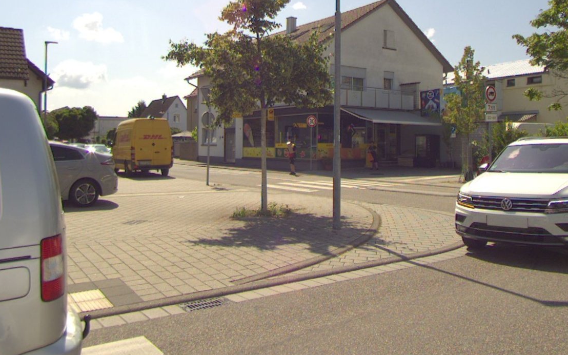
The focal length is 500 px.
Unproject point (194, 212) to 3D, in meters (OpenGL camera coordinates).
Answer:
(-1.84, -0.68, -10.42)

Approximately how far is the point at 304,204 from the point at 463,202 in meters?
4.43

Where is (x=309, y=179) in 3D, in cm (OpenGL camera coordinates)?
(100, -5, -1983)

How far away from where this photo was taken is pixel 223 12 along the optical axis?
9847 millimetres

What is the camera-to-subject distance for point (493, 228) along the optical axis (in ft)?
23.4

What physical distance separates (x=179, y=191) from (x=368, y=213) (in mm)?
6417

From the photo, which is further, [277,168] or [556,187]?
[277,168]

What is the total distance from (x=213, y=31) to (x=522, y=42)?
1780cm

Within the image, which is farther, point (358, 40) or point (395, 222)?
point (358, 40)

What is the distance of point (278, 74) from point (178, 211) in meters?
3.47

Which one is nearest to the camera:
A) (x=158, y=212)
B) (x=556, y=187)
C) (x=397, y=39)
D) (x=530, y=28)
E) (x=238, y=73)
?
(x=556, y=187)

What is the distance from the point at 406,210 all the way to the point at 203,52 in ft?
17.9

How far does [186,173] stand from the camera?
23.1 m

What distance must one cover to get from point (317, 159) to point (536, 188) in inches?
870

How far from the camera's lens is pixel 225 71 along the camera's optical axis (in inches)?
368

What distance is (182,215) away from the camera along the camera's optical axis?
10188 mm

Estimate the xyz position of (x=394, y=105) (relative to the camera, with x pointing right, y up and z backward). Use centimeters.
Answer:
(703, 440, -3187)

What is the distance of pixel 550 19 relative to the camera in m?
21.8

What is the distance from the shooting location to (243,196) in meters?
13.3

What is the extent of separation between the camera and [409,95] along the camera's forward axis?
31495 mm

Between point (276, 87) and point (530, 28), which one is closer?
point (276, 87)

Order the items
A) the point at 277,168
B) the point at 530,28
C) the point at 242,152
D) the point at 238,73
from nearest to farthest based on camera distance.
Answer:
the point at 238,73, the point at 530,28, the point at 277,168, the point at 242,152

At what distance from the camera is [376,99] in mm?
29793
